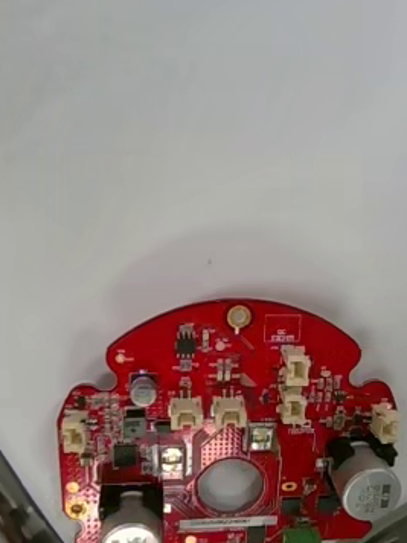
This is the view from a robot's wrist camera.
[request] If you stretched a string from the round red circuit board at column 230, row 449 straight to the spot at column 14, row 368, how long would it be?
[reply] Around 6.2cm.
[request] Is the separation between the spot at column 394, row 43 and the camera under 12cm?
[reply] No.
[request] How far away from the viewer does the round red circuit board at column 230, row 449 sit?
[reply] Around 15.7cm.
